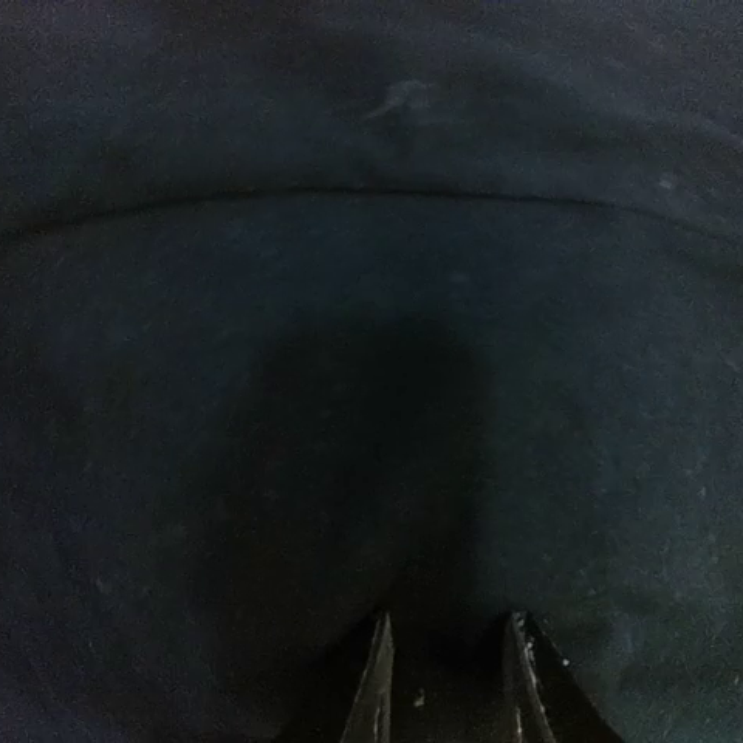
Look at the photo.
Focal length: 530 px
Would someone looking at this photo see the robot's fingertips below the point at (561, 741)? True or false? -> False.
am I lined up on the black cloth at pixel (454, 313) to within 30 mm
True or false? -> False.
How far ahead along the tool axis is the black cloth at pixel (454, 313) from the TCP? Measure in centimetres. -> 3
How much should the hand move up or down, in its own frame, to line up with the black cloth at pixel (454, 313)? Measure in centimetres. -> 5 up
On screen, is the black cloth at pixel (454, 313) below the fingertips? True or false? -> False.
